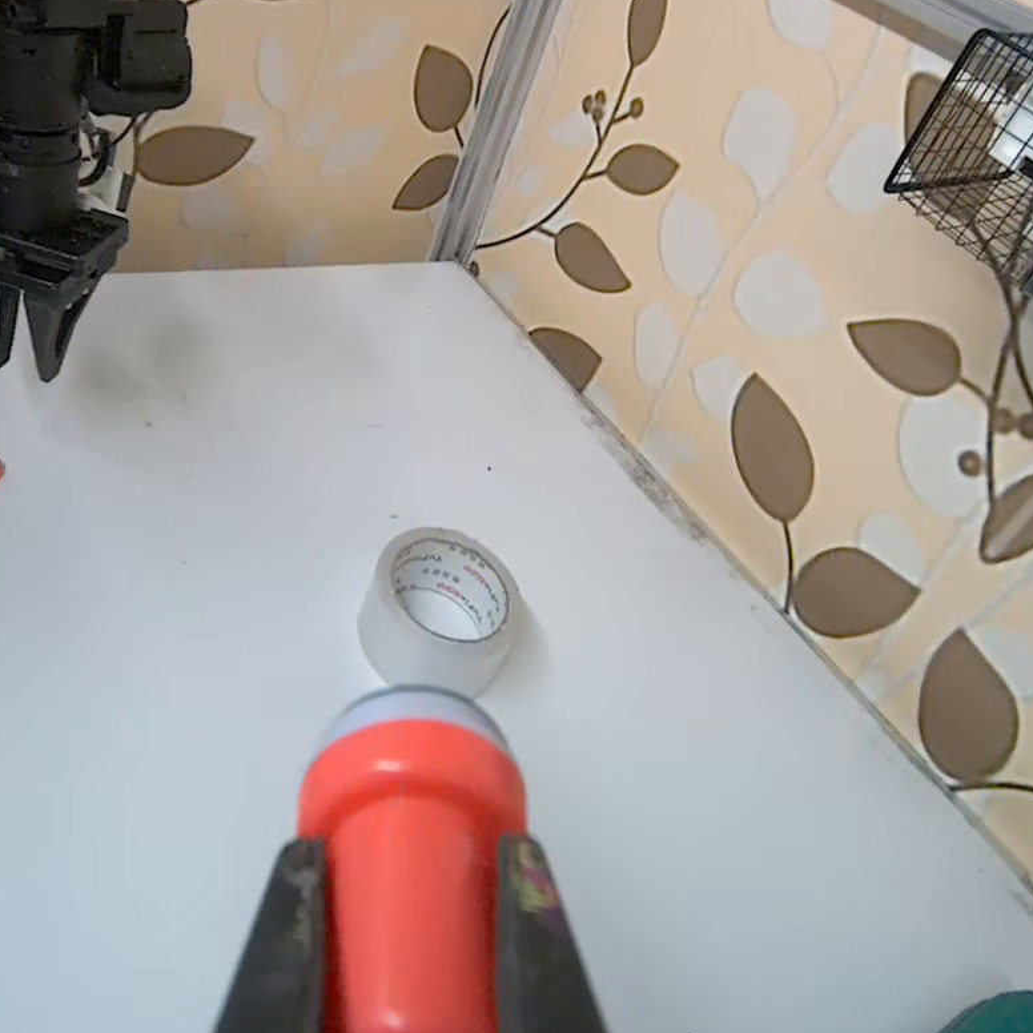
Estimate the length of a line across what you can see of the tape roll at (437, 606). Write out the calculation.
Real size ≈ 9.9 cm
Edge pixels: (365, 598), (513, 622)
Apparent size = √((513 − 365)² + (622 − 598)²) = 150 px
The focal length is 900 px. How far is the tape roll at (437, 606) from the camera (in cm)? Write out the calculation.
Distance from the camera = focal length × real size ÷ apparent size = 900 × 9.9 ÷ 150 = 59.4 cm
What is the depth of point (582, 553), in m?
0.708
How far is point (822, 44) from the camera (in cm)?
67.7
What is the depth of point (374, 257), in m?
1.027
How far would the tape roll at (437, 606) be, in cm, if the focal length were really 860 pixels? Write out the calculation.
Distance from the camera = focal length × real size ÷ apparent size = 860 × 9.9 ÷ 150 = 56.8 cm
